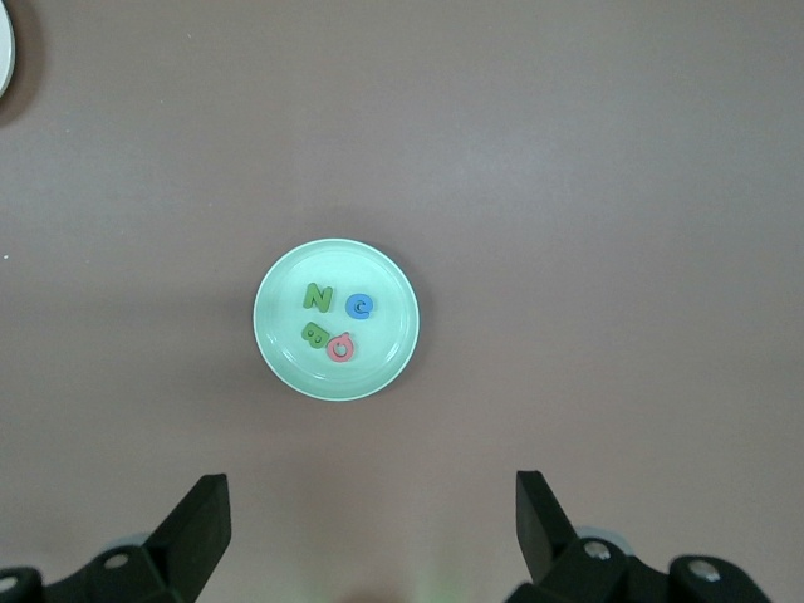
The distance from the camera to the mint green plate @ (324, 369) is 60.9 cm.
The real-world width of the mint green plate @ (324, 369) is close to 19.7 cm.
